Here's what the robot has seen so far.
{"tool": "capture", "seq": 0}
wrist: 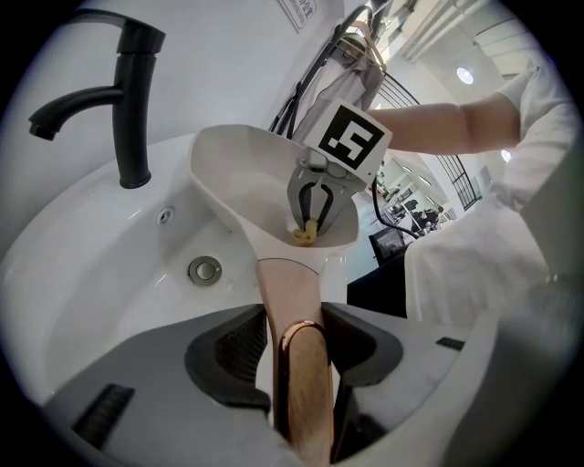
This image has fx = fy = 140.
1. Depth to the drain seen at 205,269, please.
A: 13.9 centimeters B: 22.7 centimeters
B
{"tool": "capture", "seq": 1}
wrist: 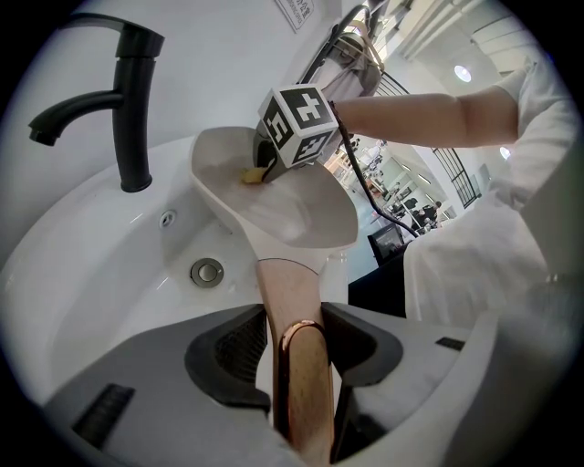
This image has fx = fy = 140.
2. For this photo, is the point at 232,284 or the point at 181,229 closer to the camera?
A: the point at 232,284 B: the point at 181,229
B
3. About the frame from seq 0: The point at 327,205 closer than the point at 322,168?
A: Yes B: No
B
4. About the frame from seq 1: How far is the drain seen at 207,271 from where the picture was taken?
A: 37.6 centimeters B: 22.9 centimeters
B
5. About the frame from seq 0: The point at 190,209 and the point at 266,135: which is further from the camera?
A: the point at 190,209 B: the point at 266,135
B
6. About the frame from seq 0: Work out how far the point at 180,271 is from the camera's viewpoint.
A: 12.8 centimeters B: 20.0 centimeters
B
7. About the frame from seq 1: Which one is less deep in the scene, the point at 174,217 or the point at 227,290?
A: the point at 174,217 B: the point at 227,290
A
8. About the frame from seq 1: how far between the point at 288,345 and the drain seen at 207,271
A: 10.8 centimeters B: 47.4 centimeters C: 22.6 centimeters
C
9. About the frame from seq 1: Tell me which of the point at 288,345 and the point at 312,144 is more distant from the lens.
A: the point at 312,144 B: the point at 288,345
A
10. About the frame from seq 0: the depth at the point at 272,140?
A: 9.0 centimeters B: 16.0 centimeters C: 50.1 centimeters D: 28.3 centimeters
D
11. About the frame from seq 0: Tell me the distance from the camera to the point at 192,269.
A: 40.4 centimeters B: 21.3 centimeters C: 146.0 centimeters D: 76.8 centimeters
B
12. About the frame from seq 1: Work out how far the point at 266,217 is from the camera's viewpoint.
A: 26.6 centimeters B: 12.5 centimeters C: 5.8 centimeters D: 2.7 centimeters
A
